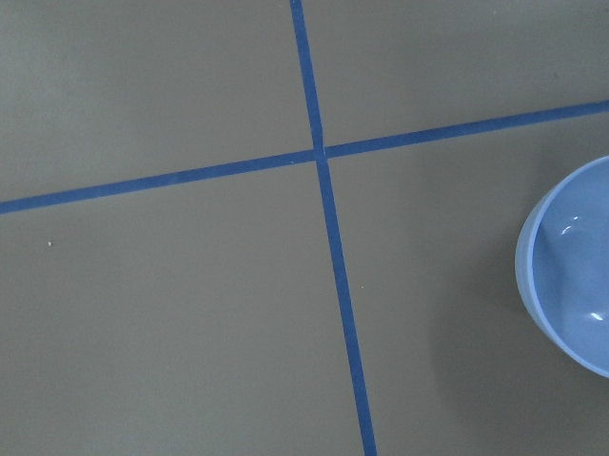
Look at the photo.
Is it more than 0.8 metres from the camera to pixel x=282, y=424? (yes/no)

No

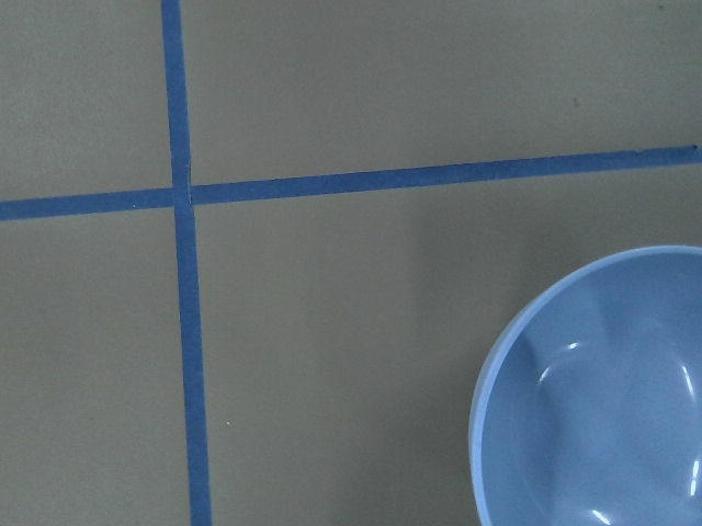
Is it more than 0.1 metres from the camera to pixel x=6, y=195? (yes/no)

Yes

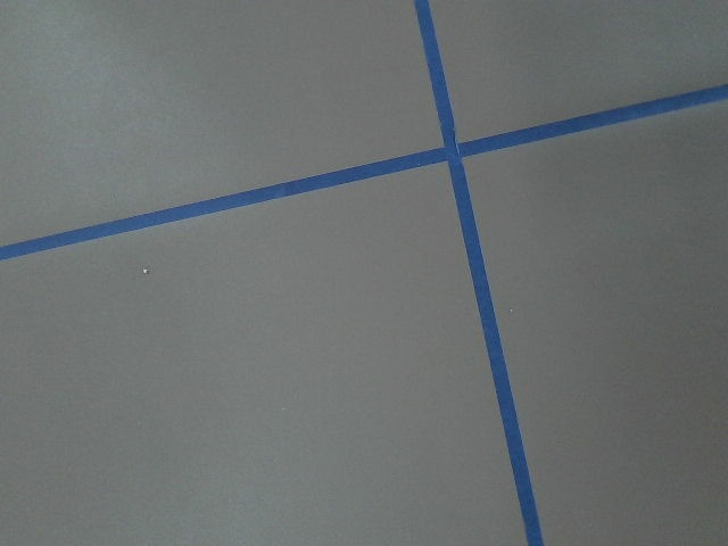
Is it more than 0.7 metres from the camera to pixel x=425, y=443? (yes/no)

No

